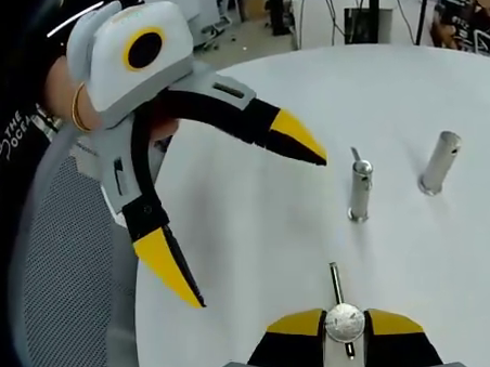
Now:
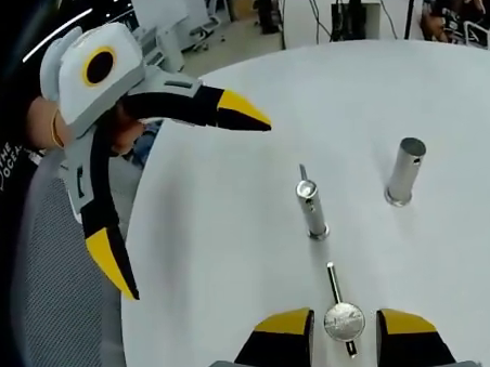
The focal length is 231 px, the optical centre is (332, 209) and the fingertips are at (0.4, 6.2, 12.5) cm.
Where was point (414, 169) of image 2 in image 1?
[450, 159]
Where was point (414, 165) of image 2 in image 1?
[451, 155]
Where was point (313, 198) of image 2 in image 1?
[369, 177]
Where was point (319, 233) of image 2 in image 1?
[360, 215]
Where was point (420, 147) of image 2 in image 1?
[456, 140]
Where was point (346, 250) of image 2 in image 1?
[385, 234]
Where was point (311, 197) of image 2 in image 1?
[367, 175]
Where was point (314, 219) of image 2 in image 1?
[362, 199]
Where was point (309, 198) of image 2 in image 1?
[365, 176]
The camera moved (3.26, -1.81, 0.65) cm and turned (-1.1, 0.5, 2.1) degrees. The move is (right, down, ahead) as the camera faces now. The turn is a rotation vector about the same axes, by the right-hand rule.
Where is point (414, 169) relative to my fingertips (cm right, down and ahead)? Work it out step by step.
Same point in image 1: (450, 159)
Lens distortion: too large to triangulate
Depth ≈ 16.2 cm
Right of the camera ≈ 6.1 cm
Down from the camera ≈ -3.0 cm
From the fingertips = (right, down, depth) − fingertips = (6.1, -3.0, 16.2) − (0.4, 6.2, 12.5) = (5.7, -9.2, 3.7) cm
Would closing now pinch that exact spot? no
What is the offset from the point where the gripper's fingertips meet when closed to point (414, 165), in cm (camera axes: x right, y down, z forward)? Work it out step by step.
Same point in image 1: (451, 155)
Lens distortion: too large to triangulate
Depth ≈ 15.8 cm
Right of the camera ≈ 5.9 cm
Down from the camera ≈ -3.2 cm
From the fingertips = (right, down, depth) − fingertips = (5.9, -3.2, 15.8) − (0.4, 6.2, 12.5) = (5.5, -9.4, 3.3) cm
Would closing now pinch that exact spot? no
